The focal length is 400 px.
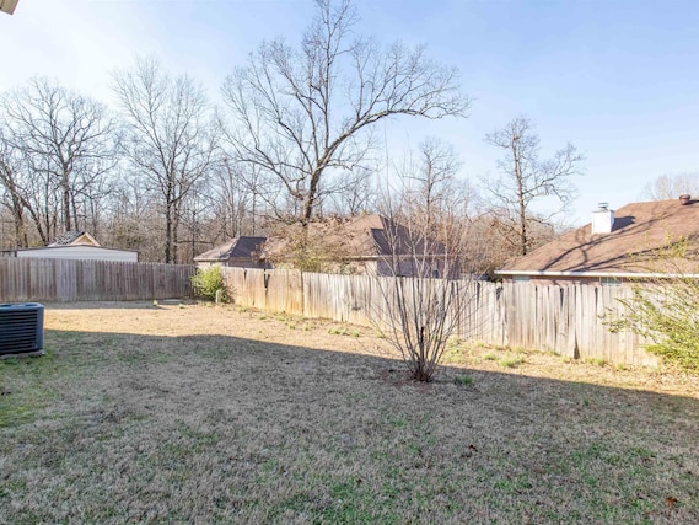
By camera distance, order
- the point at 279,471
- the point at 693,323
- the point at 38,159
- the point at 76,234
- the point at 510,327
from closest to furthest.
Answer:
the point at 279,471
the point at 693,323
the point at 510,327
the point at 76,234
the point at 38,159

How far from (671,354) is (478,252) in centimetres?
314

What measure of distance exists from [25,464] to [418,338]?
4212 millimetres

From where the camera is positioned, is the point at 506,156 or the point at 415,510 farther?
the point at 506,156

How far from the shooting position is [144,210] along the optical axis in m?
27.1

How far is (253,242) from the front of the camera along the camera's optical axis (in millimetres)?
23298

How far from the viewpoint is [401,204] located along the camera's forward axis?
5534 mm

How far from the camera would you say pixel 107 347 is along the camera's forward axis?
7306 mm

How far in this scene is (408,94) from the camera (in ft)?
64.3

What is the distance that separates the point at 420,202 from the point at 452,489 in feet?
12.0

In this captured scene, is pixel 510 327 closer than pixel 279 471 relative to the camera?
No

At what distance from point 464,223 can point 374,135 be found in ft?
50.2

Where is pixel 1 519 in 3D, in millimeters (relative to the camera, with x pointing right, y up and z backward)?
(-1996, -1473, -2287)

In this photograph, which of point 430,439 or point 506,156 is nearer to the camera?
point 430,439

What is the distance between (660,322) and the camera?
19.8 ft

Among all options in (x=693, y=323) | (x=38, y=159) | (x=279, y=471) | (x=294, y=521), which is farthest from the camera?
(x=38, y=159)

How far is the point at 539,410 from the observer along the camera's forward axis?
14.8ft

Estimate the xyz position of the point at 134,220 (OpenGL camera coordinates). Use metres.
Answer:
(-14.19, 2.77, -26.39)

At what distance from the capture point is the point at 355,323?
37.2 ft

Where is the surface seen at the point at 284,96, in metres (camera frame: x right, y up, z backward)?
(-3.31, 8.41, -20.37)

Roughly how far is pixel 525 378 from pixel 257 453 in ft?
13.9

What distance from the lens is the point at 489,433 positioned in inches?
150

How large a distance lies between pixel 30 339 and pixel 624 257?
13.6 metres
